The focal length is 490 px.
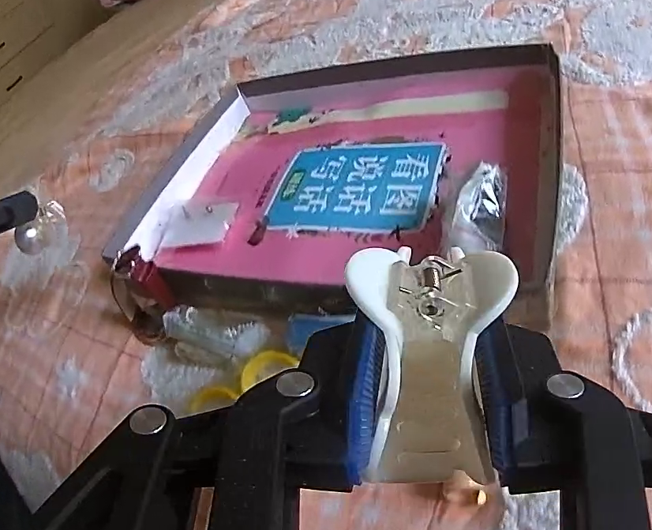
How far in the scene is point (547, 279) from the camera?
0.187 m

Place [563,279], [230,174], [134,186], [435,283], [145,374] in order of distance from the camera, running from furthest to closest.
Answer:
[134,186]
[230,174]
[145,374]
[563,279]
[435,283]

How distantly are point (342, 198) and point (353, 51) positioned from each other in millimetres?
245

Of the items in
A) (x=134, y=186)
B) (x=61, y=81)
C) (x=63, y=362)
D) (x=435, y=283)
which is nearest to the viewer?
(x=435, y=283)

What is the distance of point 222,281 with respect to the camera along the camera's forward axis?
275 millimetres

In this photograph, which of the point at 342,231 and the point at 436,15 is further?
the point at 436,15

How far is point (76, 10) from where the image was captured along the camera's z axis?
7.204 feet

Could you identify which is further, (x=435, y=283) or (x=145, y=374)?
(x=145, y=374)

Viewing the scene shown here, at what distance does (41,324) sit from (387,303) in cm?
38.7

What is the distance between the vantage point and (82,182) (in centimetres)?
54.0

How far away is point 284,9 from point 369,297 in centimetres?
70.9

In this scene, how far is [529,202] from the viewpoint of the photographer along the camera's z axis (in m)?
0.265

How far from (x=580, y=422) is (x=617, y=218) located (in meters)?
0.209

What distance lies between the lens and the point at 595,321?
203 millimetres

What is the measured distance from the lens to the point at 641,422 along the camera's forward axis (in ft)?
0.205

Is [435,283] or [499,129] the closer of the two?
[435,283]

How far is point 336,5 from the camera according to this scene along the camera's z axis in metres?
0.620

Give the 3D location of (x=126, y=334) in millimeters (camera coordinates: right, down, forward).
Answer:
(-147, 55, 334)

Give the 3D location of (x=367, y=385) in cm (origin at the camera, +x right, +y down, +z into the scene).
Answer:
(0.7, 2.1, 8.3)

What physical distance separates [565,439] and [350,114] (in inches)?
14.53

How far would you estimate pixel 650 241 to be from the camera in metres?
0.210

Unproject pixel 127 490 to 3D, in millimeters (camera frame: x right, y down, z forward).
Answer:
(-29, 33, 60)

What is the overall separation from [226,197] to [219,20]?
54.5 centimetres
